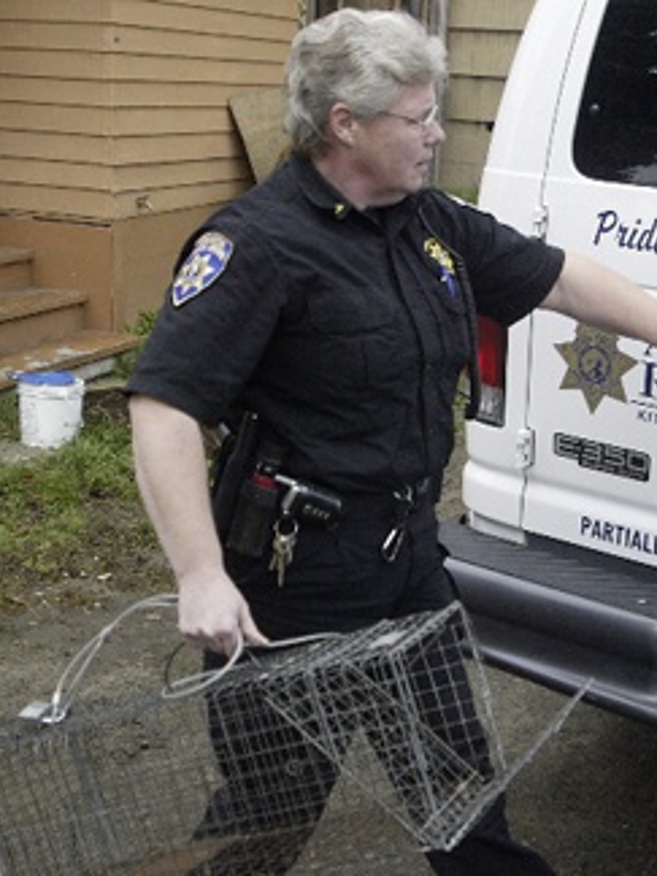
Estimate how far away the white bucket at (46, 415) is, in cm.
628.5
